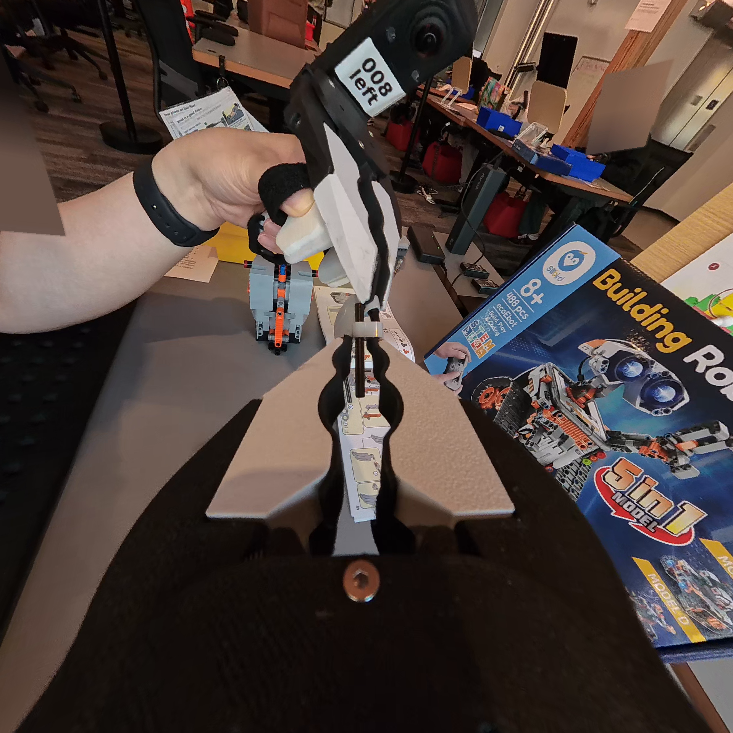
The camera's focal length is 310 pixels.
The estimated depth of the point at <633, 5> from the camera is 4.069 m.
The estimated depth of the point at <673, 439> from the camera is 0.222 m.
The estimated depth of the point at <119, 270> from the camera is 0.264 m.
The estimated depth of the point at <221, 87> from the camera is 1.235 m.
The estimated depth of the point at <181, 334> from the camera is 0.377 m.
